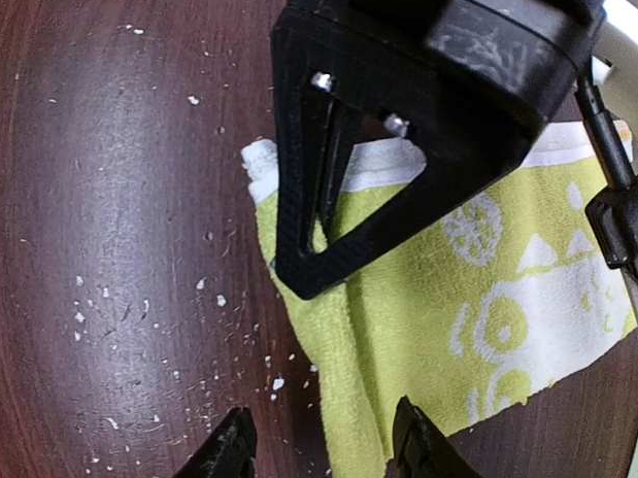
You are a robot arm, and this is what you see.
Prompt: Depth to the towel located at (449,302), please.
Response: 13.2 centimetres

Prompt: Estimate the distance that separates the table located at (109,250) and the towel located at (449,302).
Response: 13.8 centimetres

Prompt: Are the camera and the spot at pixel (421,379) separated by more than 9 centimetres?
Response: yes

Prompt: Give me the depth of the spot at pixel (113,156).
Response: 12.5 centimetres

Prompt: Camera-to-spot at pixel (404,302) range?
Response: 12.9 centimetres

Prompt: Give me the depth of the table located at (109,250).
Response: 12.3 centimetres

Prompt: In this picture, how far from the camera is the spot at pixel (349,103)?
Response: 7.2 centimetres

